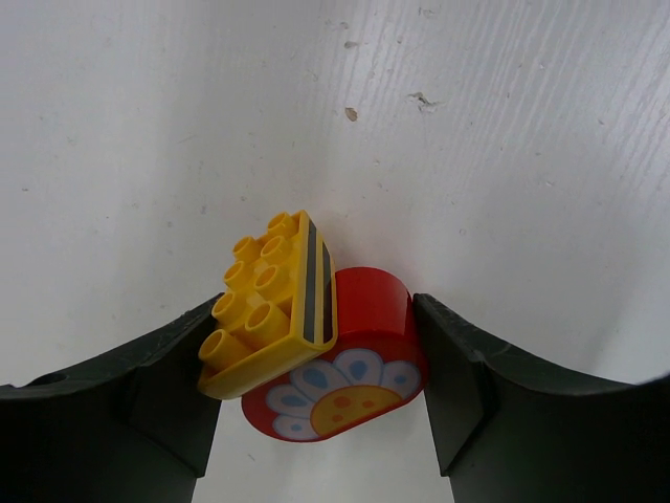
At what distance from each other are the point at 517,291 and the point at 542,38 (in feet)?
0.295

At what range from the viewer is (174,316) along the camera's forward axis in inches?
8.06

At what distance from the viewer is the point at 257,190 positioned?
175 mm

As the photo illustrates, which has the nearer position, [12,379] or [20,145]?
[20,145]

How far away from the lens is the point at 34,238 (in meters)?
0.213

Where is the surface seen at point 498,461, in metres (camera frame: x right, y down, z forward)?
(0.028, 0.036, 0.071)

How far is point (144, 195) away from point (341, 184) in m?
0.094

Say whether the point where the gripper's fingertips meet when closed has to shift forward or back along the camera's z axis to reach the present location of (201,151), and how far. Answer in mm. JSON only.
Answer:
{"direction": "forward", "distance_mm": 27}

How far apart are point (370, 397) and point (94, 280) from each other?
0.164 meters

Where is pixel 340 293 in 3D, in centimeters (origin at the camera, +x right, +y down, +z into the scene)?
(0.1, 1.1, 12.9)

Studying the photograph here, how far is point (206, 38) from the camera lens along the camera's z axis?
0.531 ft

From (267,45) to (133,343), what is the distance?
0.120 metres

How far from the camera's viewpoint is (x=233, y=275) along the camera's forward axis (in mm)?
125

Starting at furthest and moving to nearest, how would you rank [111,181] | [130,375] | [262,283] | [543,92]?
[111,181] > [543,92] > [262,283] > [130,375]

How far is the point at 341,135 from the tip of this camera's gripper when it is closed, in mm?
65

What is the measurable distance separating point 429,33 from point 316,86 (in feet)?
0.147

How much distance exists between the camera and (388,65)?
149 millimetres

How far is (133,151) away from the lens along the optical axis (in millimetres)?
184

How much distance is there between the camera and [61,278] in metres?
0.216

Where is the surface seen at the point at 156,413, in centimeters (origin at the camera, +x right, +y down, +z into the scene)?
(-3.8, 3.3, 8.6)

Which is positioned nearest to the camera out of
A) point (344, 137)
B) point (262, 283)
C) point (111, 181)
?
point (262, 283)

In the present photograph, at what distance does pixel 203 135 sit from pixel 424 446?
0.562ft

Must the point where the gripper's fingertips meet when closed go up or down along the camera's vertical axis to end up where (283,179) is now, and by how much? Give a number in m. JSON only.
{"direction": "up", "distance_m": 0.048}

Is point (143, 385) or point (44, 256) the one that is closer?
point (143, 385)

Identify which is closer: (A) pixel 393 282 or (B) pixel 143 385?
(B) pixel 143 385

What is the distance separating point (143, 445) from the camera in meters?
0.081

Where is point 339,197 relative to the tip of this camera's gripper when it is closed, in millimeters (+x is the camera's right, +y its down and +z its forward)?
(7, -40, 17)
